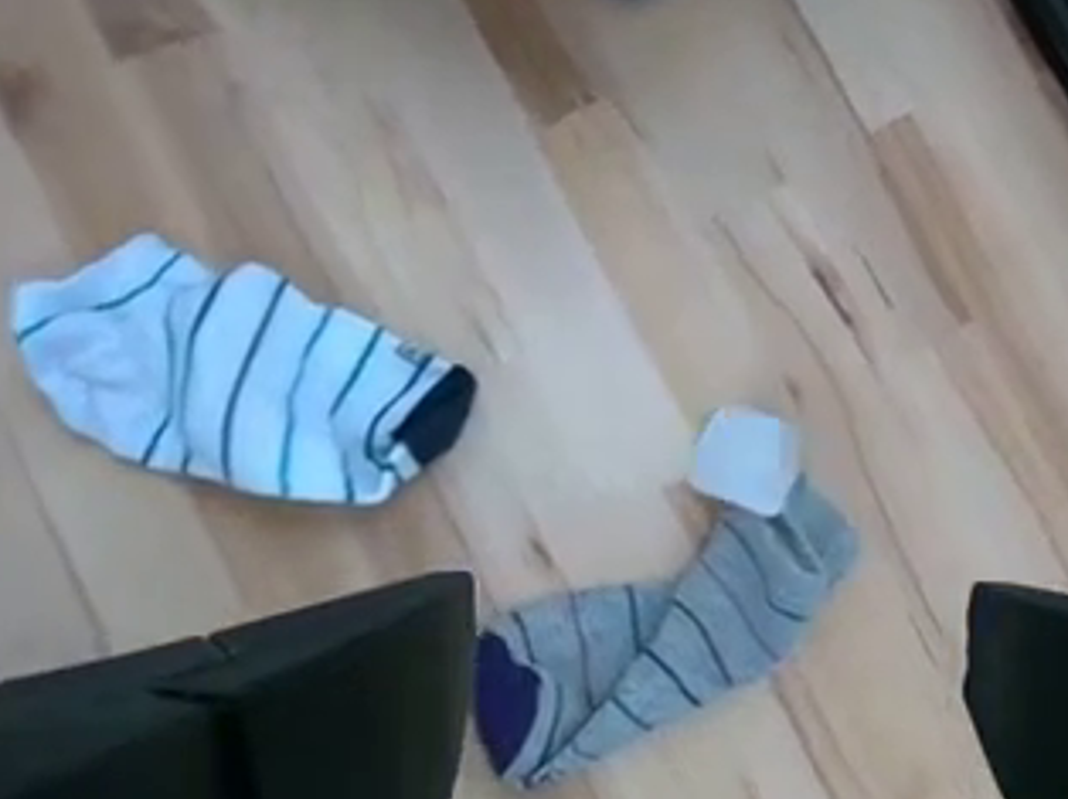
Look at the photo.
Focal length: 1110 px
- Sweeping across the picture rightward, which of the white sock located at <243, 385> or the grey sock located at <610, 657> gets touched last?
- the grey sock
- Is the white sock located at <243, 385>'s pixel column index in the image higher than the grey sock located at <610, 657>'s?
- no
